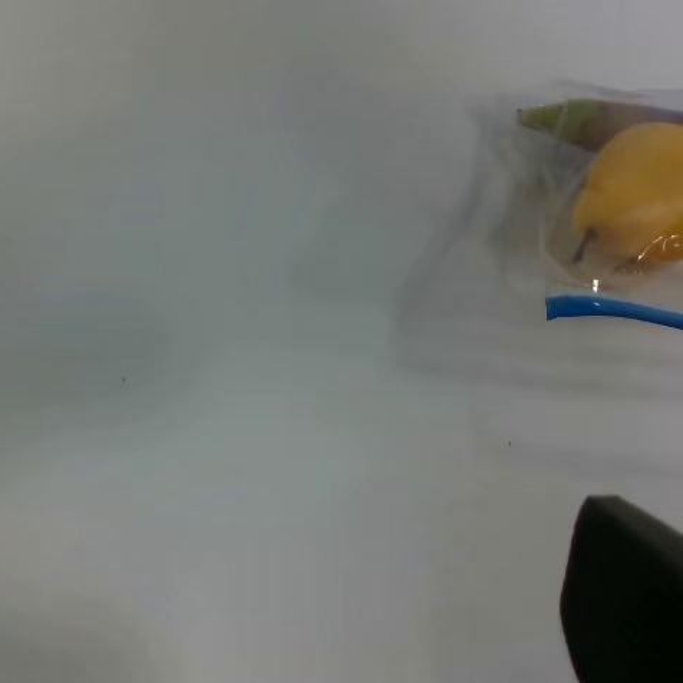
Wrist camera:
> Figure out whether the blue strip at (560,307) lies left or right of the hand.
Hmm, right.
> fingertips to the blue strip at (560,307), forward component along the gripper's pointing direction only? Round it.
About 0.33 m.
